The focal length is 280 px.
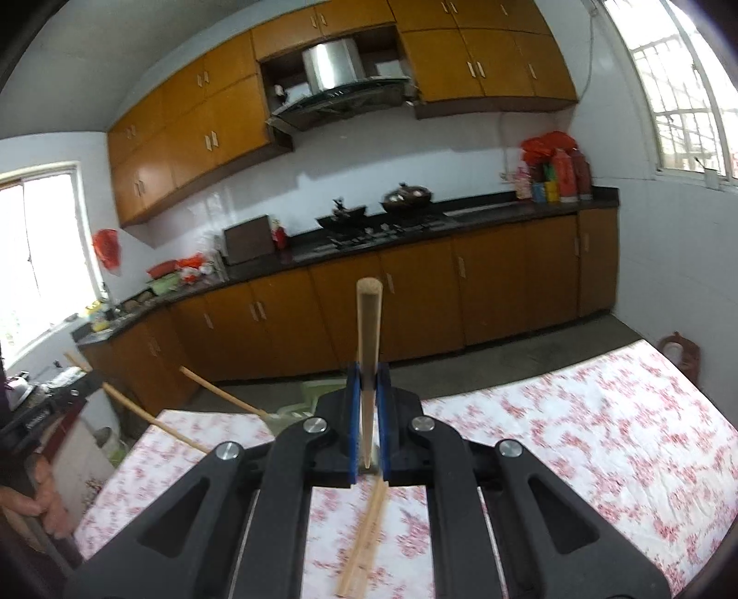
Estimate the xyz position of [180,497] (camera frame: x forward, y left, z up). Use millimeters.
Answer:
(46, 47, -49)

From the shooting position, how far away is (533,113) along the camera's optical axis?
1504 mm

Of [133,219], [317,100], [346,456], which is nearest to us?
[346,456]

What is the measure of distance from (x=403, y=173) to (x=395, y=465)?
196.6 cm

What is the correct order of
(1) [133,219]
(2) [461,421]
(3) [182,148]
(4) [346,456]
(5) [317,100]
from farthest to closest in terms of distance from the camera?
(1) [133,219] > (3) [182,148] > (5) [317,100] > (2) [461,421] > (4) [346,456]

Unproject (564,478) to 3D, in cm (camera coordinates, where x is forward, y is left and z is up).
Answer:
(25.5, -26.4, -23.9)

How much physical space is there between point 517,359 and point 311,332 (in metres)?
1.212

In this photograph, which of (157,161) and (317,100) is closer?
(317,100)

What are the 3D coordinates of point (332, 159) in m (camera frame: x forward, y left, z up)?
(1.795, 0.244, 0.985)

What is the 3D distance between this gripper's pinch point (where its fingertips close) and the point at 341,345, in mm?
1543

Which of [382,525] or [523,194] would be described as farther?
[523,194]

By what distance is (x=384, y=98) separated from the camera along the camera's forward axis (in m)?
1.440

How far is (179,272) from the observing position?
78.43 inches

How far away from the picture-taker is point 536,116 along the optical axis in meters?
1.509

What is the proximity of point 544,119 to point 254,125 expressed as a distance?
206.4cm

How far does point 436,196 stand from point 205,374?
7.002ft

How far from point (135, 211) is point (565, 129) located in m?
3.411

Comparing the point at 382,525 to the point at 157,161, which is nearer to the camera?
the point at 382,525

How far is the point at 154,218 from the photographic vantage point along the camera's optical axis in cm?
202.9

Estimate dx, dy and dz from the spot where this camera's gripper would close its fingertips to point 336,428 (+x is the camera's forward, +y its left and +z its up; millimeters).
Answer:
(-47, 11, -3)

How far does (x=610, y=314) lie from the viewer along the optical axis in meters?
1.465

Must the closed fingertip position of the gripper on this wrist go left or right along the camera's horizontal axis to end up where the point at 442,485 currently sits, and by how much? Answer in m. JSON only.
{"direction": "right", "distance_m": 0.016}

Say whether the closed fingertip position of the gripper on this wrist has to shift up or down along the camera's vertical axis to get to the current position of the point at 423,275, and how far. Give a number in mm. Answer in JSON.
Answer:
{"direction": "up", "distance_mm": 168}

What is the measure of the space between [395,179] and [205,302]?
151.3 centimetres

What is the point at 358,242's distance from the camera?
1.510 meters

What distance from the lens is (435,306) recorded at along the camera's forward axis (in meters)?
1.516

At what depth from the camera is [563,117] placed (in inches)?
54.37
